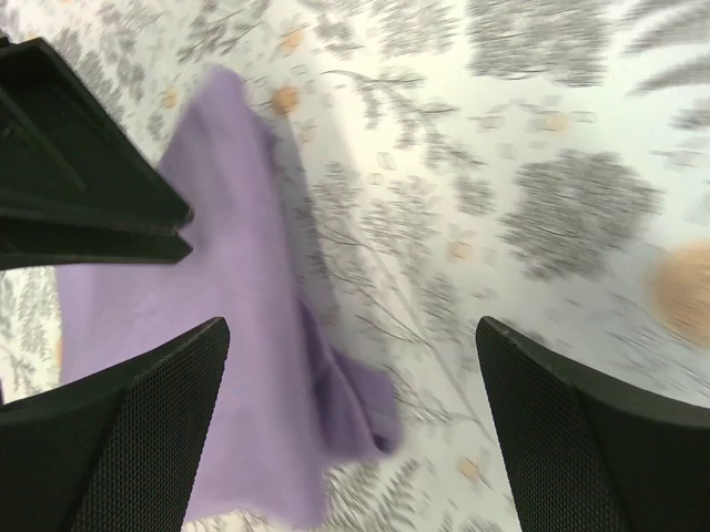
Looking at the image, does the lavender cloth @ column 302, row 409 sit to the right of the end effector? (Y/N)
N
depth of the lavender cloth @ column 302, row 409
Use inches. Spell it out.
Nine inches
